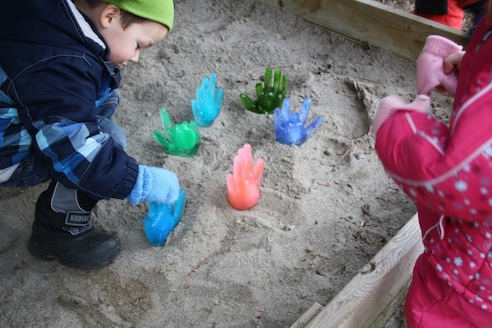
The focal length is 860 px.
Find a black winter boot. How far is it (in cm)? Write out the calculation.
Location: (69, 230)
Opposite edges: (38, 198), (103, 265)
Span in pixels = √((103 − 38)² + (265 − 198)²) = 93 px
Real span ≈ 21.0 cm
Depth = focal length × real span / span in pixels = 860 × 21.0 / 93 = 194.2 cm
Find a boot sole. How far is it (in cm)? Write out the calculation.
Location: (68, 261)
Opposite edges: (29, 251), (111, 261)
Span in pixels = √((111 − 29)² + (261 − 251)²) = 83 px
Real span ≈ 18.7 cm
Depth = focal length × real span / span in pixels = 860 × 18.7 / 83 = 193.8 cm
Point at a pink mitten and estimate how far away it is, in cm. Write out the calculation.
Location: (436, 65)
Opposite edges: (430, 94), (439, 36)
Span in pixels = √((439 − 430)² + (94 − 36)²) = 59 px
Real span ≈ 10.9 cm
Depth = focal length × real span / span in pixels = 860 × 10.9 / 59 = 158.9 cm
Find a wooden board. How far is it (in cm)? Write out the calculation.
Location: (374, 283)
Opposite edges: (325, 327), (420, 232)
Span in pixels = √((420 − 325)² + (327 − 232)²) = 134 px
Real span ≈ 27.8 cm
Depth = focal length × real span / span in pixels = 860 × 27.8 / 134 = 178.4 cm
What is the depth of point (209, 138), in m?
2.22
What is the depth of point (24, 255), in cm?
198.4
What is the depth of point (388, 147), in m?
1.43
